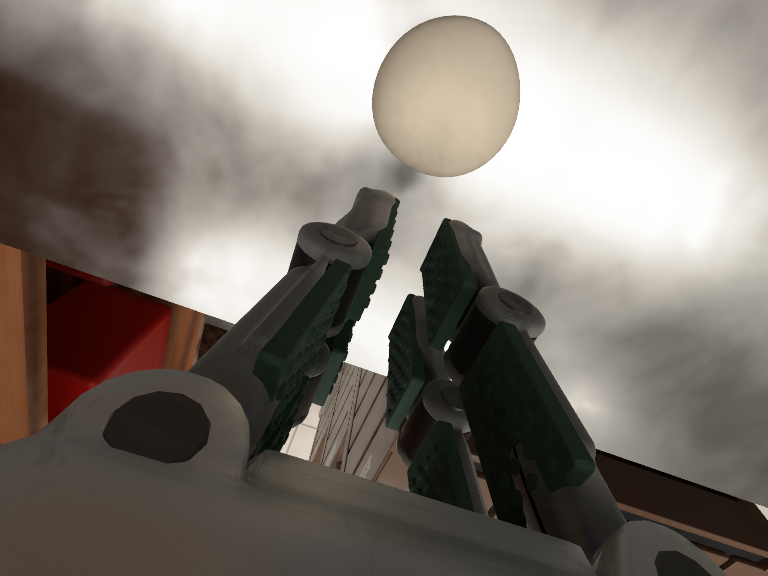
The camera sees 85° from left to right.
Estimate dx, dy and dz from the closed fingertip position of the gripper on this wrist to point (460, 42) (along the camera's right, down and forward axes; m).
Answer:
(0.024, -0.088, 0.016)

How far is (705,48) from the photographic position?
169mm

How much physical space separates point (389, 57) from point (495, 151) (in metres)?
0.05

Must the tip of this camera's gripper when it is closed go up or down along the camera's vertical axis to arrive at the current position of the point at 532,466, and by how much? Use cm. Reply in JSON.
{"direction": "down", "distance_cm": 2.4}

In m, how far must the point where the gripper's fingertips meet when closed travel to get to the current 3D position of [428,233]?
0.09

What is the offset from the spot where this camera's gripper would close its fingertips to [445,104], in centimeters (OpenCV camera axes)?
(1.9, -6.7, 1.6)

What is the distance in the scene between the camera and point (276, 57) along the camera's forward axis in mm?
180

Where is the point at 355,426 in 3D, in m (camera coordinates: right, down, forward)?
(-0.047, 0.226, 0.679)

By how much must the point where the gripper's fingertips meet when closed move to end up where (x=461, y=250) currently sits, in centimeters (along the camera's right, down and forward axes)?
(1.8, -1.3, -1.8)

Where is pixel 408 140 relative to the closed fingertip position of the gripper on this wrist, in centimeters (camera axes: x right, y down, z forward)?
(0.7, -5.8, 2.6)

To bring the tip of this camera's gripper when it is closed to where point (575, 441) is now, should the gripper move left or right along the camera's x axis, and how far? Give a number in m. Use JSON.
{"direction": "right", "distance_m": 0.025}

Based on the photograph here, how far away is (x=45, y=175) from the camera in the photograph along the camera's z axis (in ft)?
0.69

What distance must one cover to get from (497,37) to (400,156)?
5.4cm

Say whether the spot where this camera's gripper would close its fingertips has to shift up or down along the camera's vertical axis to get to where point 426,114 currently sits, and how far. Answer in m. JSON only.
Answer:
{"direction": "up", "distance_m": 0.064}

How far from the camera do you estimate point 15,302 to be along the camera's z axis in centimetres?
34.9

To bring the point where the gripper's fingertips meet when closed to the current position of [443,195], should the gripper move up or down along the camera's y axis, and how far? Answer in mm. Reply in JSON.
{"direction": "up", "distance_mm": 48}

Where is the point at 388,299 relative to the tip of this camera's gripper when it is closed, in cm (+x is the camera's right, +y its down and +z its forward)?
(0.0, 0.4, 10.4)

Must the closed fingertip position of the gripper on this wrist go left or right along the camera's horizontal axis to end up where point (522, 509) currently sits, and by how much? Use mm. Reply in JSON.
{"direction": "right", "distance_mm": 19}

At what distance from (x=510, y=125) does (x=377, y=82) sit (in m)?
0.05

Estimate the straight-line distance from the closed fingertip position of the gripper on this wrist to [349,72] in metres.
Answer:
0.11
